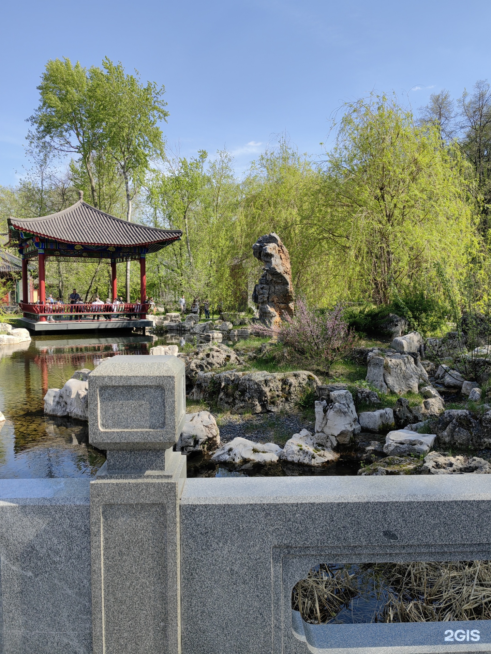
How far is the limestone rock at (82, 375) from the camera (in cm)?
769.9
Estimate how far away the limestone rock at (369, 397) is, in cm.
585.9
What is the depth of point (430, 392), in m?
5.867
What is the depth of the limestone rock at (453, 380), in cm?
644.5
